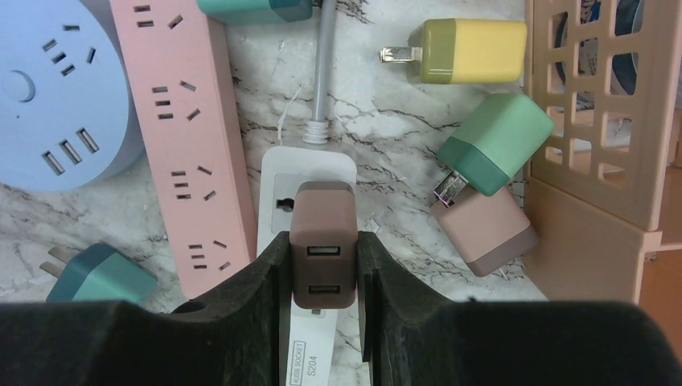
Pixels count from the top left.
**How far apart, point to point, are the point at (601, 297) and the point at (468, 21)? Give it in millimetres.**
130mm.

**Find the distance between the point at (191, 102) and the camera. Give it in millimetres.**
169mm.

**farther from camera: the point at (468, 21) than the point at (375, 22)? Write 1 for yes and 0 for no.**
0

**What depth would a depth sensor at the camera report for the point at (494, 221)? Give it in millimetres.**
186mm.

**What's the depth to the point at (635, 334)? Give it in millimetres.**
33mm.

